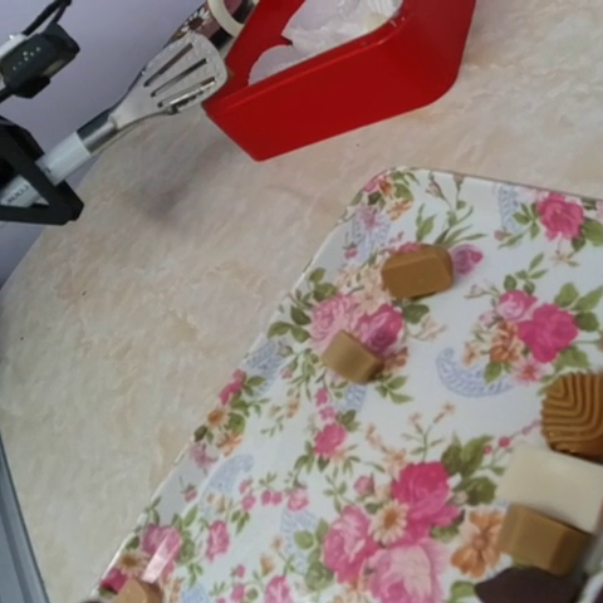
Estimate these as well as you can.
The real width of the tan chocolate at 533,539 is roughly 15 mm.
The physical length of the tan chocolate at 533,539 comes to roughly 26 mm.
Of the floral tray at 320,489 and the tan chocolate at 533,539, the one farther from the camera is the floral tray.
